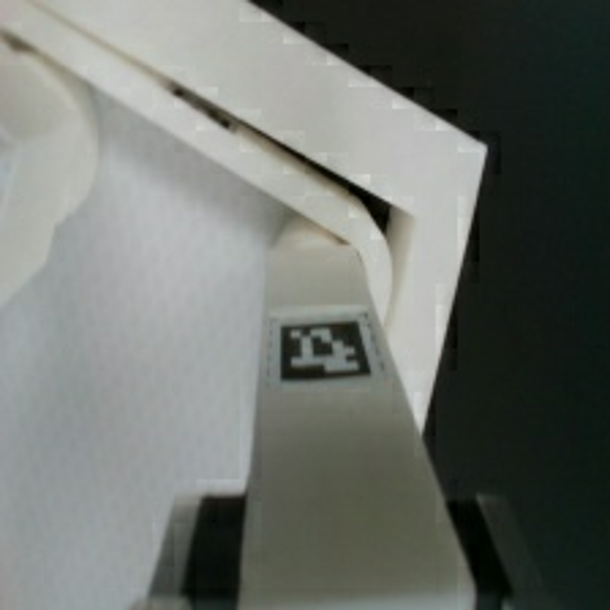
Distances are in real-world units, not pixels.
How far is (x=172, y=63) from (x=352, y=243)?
69mm

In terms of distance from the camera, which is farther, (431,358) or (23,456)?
(23,456)

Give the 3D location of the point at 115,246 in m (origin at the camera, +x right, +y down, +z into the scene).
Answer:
(-0.078, -0.012, 0.174)

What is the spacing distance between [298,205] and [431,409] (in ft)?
0.292

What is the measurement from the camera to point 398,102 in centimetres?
14.6

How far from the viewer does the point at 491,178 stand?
0.596ft

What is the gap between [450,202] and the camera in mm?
152

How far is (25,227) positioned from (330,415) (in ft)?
0.321

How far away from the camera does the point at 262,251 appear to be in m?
0.178

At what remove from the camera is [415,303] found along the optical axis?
15.8 centimetres

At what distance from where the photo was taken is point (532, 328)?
19.4 centimetres

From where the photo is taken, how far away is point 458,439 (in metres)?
0.200

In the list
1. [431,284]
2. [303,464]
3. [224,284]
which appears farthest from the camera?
[224,284]

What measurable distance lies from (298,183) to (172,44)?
4.7 centimetres

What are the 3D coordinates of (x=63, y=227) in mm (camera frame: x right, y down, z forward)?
(-97, -16, 171)

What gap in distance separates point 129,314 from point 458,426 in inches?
5.83

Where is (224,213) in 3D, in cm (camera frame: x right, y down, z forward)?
(-3.4, -2.0, 17.4)

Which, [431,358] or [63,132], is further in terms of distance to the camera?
[431,358]

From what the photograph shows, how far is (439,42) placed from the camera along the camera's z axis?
0.171 meters

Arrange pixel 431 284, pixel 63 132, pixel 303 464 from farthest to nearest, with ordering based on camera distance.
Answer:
pixel 431 284, pixel 63 132, pixel 303 464

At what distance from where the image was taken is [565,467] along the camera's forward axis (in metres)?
0.208

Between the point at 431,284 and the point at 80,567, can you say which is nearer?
the point at 431,284

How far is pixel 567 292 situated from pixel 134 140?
188 mm
